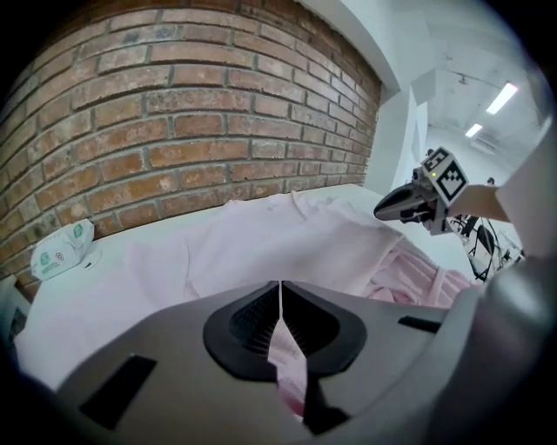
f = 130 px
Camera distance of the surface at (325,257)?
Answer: 185 millimetres
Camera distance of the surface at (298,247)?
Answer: 204 millimetres
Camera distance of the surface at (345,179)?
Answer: 654 millimetres
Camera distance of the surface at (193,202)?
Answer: 297 millimetres
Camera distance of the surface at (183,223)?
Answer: 238 millimetres
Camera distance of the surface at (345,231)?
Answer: 246 millimetres
